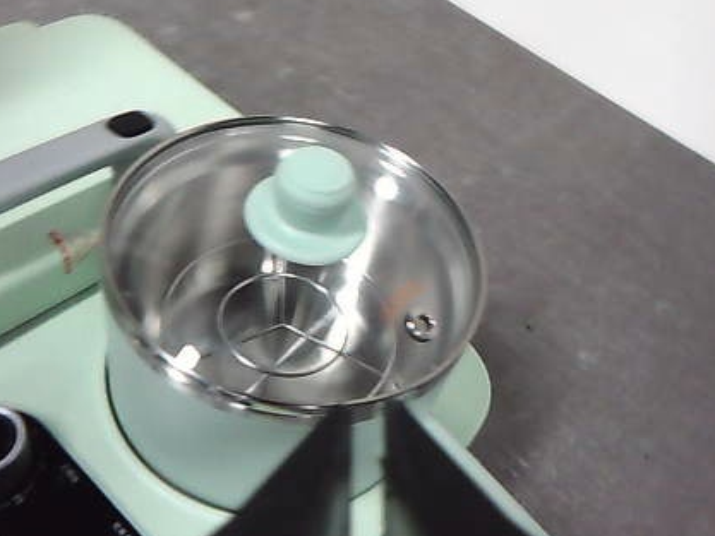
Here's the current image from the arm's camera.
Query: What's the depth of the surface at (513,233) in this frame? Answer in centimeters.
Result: Approx. 56.6 centimeters
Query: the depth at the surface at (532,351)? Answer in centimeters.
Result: Approx. 49.6 centimeters
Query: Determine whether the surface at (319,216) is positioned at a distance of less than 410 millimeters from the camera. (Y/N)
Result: Y
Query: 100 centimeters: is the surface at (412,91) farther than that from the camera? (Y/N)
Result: N
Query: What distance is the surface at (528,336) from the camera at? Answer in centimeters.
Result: Approx. 50.4 centimeters
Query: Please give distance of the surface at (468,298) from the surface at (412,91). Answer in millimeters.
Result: Approx. 372 millimeters
